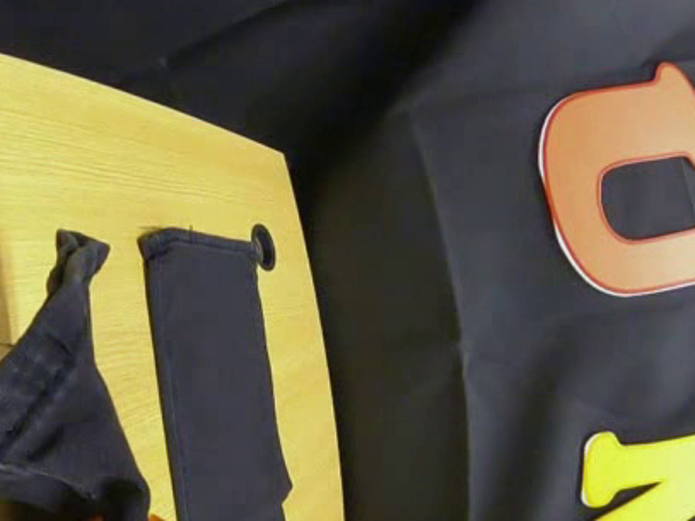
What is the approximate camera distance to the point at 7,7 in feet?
1.91

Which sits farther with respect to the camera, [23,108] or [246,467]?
[246,467]

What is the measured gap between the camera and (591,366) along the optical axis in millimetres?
630

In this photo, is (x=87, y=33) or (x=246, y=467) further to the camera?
(x=87, y=33)

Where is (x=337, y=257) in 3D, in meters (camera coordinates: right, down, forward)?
(-0.013, -0.005, 0.706)

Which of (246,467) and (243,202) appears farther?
(243,202)

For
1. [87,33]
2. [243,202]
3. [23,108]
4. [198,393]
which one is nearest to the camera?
[23,108]

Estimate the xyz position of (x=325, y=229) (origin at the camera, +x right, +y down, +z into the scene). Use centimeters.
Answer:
(-2.8, -4.5, 71.4)

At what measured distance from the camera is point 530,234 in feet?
2.15

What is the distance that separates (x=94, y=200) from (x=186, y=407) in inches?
7.48

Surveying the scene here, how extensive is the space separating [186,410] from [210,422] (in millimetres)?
34

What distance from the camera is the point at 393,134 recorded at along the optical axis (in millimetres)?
695

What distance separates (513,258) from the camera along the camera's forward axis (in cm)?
65.7

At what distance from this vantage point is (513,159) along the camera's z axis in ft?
2.18

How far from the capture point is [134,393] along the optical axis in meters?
0.34

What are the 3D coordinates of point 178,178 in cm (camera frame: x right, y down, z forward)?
(-14.4, -8.3, 45.8)

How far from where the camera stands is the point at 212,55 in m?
0.75

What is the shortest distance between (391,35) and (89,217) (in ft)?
1.83

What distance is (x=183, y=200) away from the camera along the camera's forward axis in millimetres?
456

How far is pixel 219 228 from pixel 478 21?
48.6cm

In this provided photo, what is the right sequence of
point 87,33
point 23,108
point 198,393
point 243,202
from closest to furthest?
point 23,108
point 198,393
point 243,202
point 87,33

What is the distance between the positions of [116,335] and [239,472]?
7.77 inches

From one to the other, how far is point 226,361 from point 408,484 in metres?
0.37
